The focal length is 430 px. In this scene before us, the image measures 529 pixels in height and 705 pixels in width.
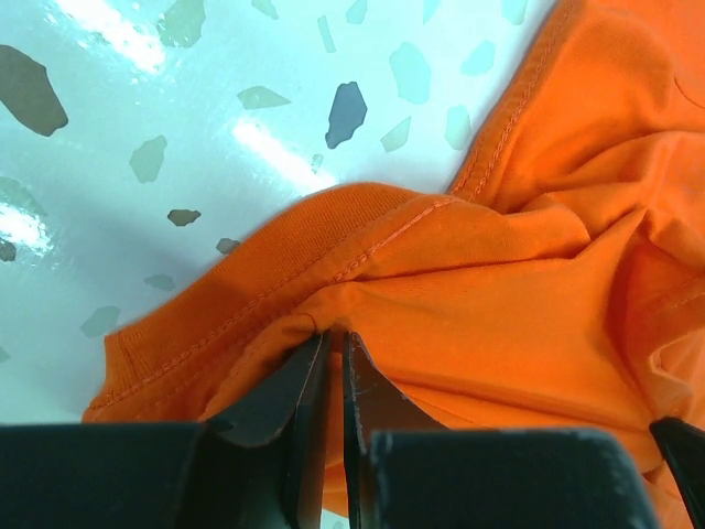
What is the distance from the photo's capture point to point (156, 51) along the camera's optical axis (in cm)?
11.3

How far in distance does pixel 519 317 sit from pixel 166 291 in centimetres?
13.1

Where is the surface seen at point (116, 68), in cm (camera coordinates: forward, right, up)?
(11.1, -6.3, 5.2)

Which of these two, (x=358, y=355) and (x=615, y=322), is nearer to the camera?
(x=358, y=355)

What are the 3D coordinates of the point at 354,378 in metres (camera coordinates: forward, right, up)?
(0.099, -0.001, -0.025)

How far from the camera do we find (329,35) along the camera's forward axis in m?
0.13

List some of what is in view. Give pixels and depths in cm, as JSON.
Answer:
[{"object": "orange t-shirt", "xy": [496, 277], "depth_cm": 16.0}]

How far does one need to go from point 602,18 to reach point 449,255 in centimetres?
10.8

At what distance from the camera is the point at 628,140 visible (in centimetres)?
18.5

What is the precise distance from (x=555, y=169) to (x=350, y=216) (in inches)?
3.71

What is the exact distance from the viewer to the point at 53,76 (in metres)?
0.11

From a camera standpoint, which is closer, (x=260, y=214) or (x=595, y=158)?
(x=260, y=214)

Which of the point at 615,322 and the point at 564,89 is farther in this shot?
the point at 615,322

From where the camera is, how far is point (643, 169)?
0.18 meters

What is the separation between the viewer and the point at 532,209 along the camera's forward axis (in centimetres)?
16.5

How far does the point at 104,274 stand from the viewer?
0.12m

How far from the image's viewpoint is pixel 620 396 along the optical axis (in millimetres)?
214

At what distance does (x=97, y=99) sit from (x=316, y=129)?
6.0 centimetres
